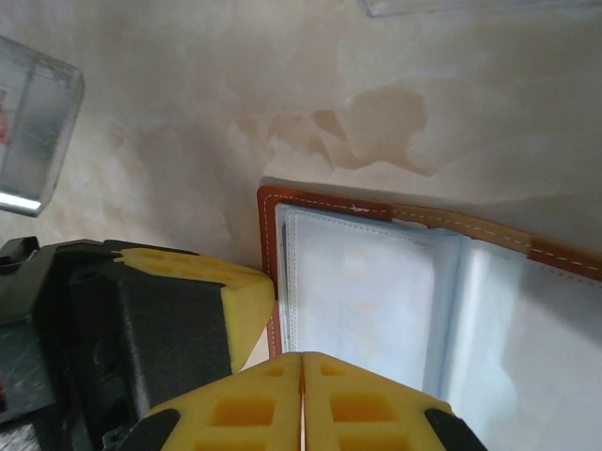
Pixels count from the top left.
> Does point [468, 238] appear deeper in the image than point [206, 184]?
no
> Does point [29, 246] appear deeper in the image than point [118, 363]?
yes
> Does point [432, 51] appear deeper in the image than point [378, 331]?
no
